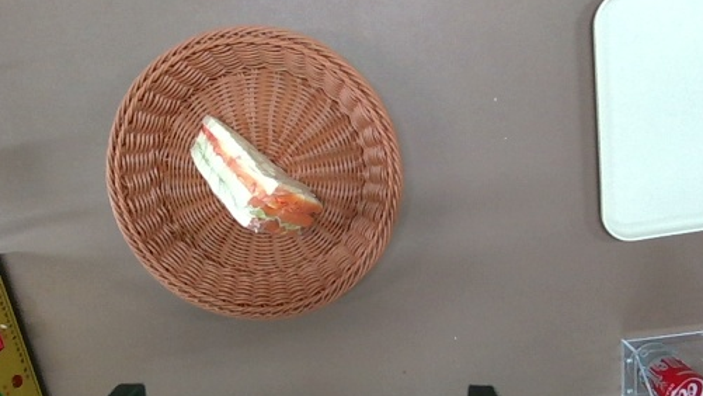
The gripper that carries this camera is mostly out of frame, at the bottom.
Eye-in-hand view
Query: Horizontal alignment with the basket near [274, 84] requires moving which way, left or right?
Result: It's left for the basket.
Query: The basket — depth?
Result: The camera is 558mm from the basket.
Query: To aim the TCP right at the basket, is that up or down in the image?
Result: Move the hand up.
